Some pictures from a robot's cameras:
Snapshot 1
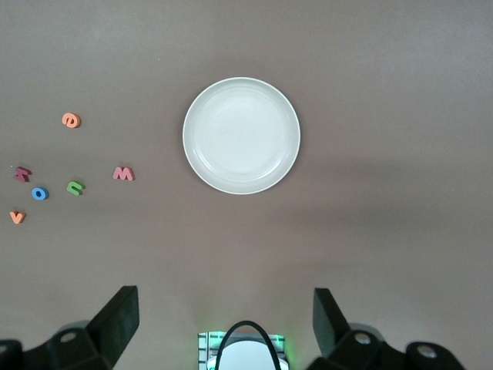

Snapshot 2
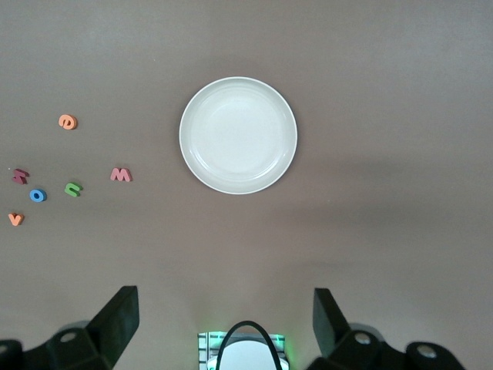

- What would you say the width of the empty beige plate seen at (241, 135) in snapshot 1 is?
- 198 millimeters
